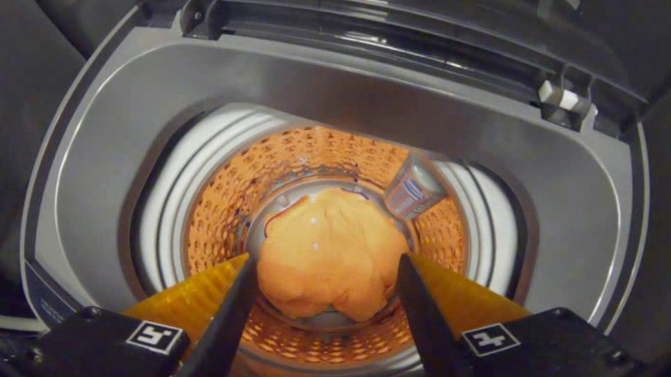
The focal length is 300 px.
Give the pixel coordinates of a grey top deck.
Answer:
(120,119)

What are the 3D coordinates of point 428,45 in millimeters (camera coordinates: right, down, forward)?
(54, -91, 148)

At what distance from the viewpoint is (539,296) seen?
0.512 feet

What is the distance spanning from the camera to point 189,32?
0.150m

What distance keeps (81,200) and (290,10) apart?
18.8cm

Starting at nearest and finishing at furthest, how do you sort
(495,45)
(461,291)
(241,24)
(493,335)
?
(493,335) → (461,291) → (495,45) → (241,24)

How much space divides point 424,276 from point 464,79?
4.83 inches

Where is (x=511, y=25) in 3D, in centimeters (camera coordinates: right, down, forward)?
(9.7, -9.5, 12.0)

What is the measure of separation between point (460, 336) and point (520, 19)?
0.170m

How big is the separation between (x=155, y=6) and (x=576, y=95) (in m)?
0.294

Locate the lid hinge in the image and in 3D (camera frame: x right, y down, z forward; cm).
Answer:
[561,98], at (13.2, -5.3, 13.1)

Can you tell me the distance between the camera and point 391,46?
154 mm

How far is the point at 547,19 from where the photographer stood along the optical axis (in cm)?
10.6

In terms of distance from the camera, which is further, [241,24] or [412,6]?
[241,24]

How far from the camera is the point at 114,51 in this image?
151 mm

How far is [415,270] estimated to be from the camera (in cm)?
14.1

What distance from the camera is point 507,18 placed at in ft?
0.384

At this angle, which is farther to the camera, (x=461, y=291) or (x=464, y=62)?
(x=464, y=62)

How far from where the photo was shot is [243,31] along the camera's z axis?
16.1 centimetres
